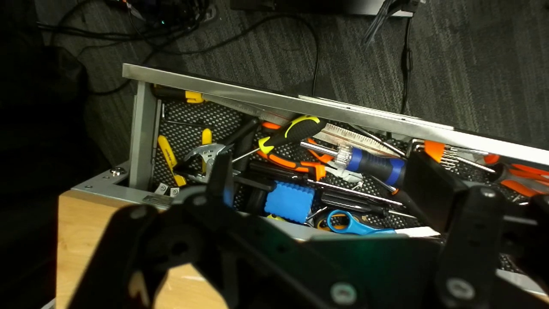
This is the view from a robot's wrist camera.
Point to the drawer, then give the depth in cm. <231, 91>, 40 cm
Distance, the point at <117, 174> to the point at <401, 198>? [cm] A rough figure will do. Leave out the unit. 43
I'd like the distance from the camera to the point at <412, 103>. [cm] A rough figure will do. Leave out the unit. 103
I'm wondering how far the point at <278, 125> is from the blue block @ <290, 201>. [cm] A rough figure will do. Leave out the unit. 11
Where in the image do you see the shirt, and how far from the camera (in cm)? not visible
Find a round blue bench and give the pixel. not in frame
